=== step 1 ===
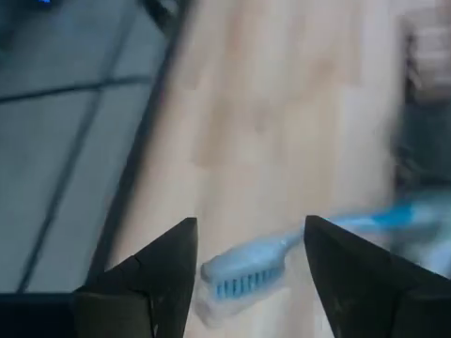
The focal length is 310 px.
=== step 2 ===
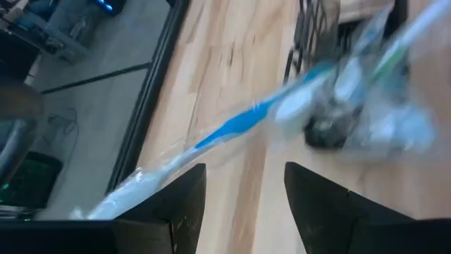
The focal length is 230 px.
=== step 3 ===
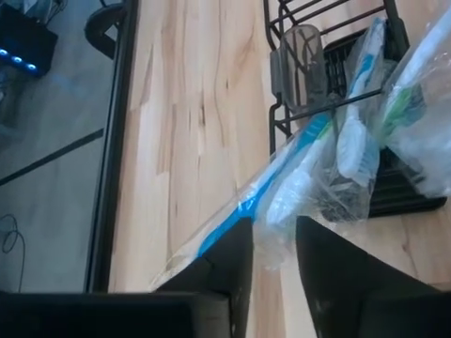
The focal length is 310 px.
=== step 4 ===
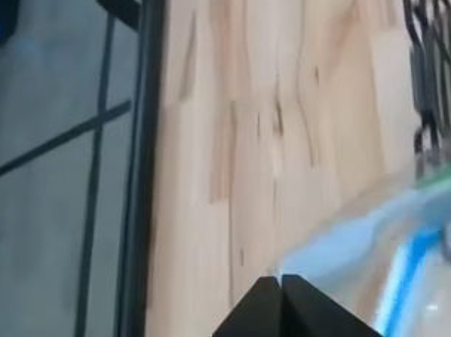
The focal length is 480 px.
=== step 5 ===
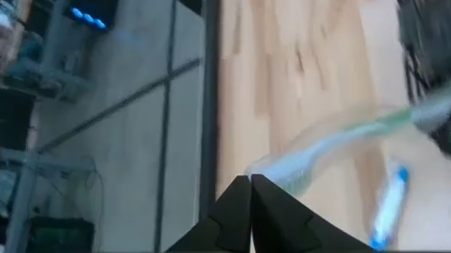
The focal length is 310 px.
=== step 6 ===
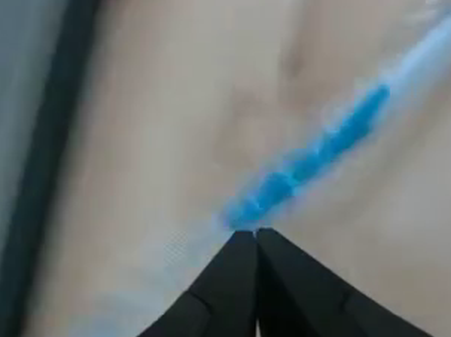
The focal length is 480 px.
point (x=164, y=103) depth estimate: 21 cm.
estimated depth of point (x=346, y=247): 17 cm.
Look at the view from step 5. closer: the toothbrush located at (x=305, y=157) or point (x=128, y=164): The toothbrush located at (x=305, y=157).
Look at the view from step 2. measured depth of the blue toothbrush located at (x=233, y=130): 13 cm.
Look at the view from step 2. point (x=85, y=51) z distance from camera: 316 cm.
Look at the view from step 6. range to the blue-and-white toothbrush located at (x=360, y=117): 17 cm.
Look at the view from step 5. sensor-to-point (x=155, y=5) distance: 286 cm.
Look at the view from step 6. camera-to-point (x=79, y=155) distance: 23 cm.
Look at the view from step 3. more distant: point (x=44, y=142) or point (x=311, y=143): Point (x=44, y=142).
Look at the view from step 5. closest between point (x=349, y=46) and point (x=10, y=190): Point (x=349, y=46).
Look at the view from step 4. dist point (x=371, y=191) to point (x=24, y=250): 248 cm.
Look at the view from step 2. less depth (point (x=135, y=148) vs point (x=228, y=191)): Point (x=228, y=191).
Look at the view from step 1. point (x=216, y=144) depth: 35 cm.
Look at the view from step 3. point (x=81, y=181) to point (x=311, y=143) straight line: 236 cm.
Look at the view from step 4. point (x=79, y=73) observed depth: 264 cm.
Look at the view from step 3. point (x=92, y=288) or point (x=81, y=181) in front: Point (x=92, y=288).
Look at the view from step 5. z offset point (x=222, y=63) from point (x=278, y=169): 13 cm.
